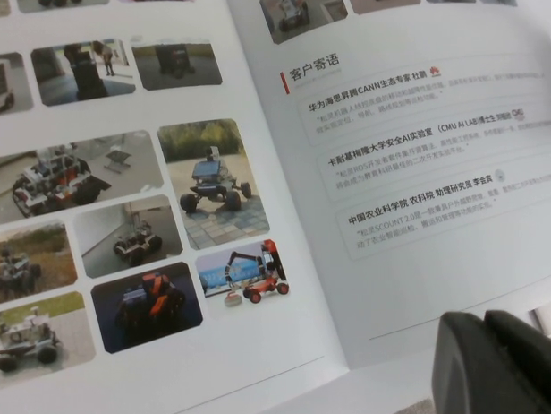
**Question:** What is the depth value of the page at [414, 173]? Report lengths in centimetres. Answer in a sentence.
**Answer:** Looking through the camera, the page at [414, 173] is about 26.0 centimetres away.

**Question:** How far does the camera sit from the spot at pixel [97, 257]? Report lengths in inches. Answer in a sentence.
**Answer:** The spot at pixel [97, 257] appears at a camera distance of 8.7 inches.

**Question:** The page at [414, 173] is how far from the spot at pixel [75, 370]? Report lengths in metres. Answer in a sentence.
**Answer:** A string stretched from the spot at pixel [75, 370] to the page at [414, 173] would measure 0.172 metres.

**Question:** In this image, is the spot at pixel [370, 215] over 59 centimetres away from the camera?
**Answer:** No

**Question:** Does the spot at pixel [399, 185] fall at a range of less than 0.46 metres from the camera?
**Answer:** Yes

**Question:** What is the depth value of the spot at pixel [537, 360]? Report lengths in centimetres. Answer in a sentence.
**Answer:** The estimated depth of the spot at pixel [537, 360] from the camera is 9.0 centimetres.

